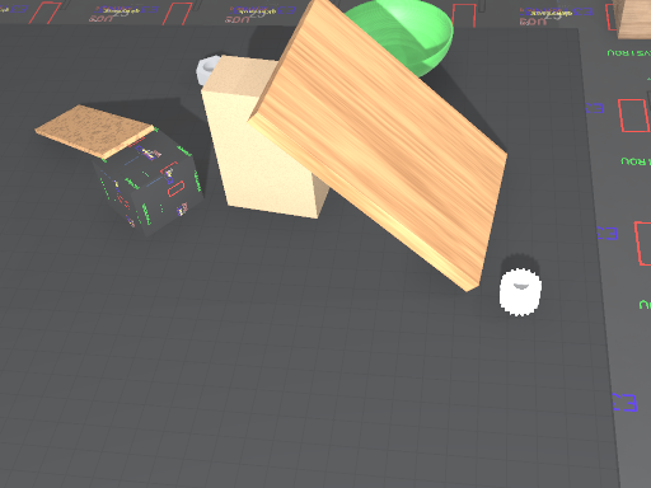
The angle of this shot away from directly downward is 43°.
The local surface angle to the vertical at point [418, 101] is 47°.
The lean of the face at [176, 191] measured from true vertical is 0°.
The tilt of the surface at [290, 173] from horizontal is 90°.
